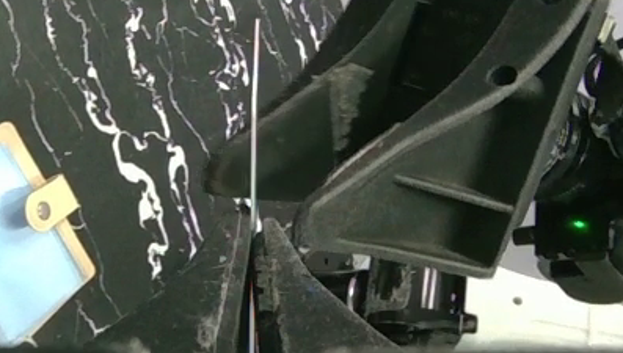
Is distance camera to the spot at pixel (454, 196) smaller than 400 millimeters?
yes
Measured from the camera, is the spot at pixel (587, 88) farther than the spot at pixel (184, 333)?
yes
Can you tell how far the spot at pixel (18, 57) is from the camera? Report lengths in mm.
around 376 millimeters
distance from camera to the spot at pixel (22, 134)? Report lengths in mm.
around 374 millimeters
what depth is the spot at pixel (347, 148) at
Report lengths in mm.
around 246 millimeters
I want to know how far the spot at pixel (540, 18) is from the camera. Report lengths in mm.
around 213 millimeters
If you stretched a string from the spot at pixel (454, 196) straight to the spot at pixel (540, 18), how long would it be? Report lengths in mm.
around 61 millimeters
